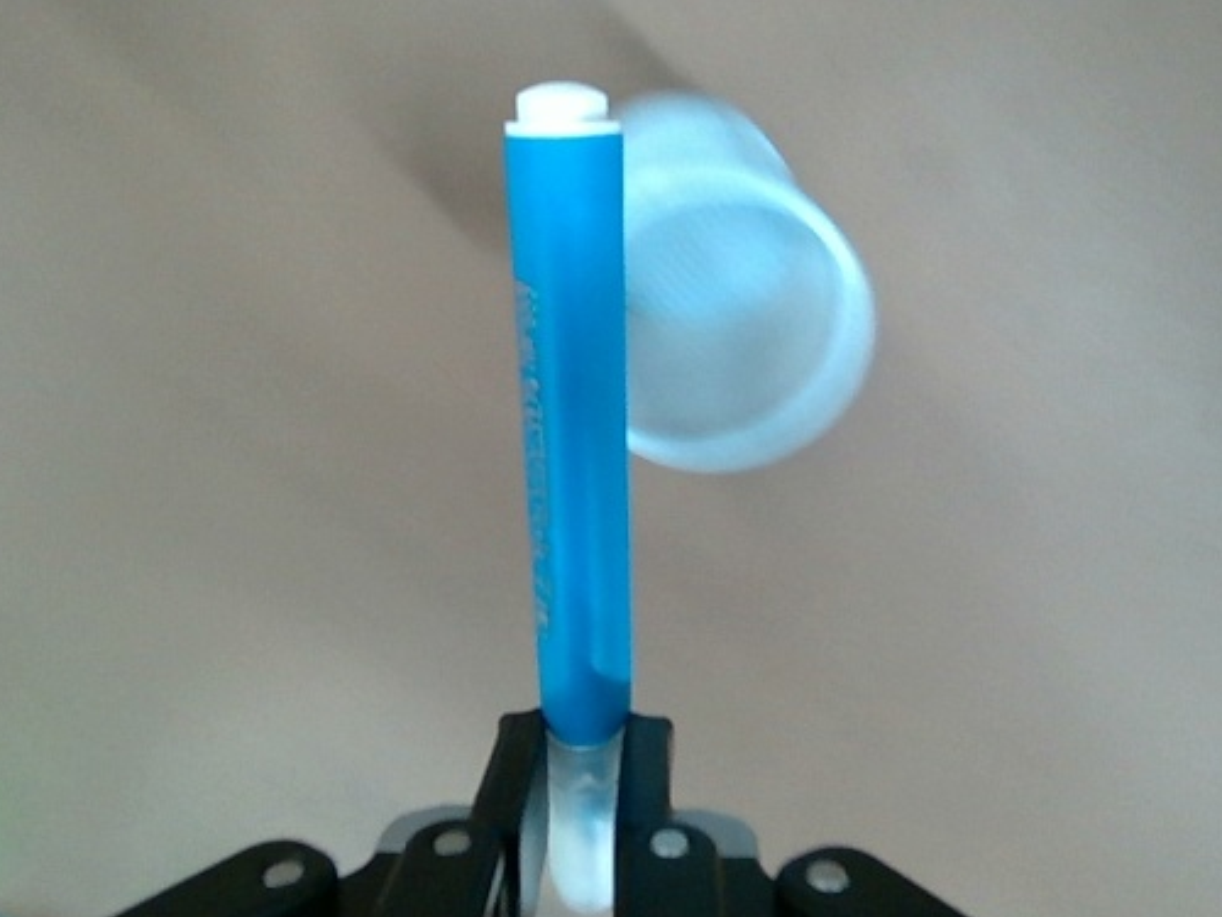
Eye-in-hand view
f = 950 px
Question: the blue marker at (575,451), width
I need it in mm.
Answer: 14 mm

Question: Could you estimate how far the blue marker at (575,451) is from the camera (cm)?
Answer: 12.8 cm

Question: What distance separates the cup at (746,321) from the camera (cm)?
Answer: 33.8 cm

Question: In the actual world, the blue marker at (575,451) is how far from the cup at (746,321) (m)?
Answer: 0.219 m

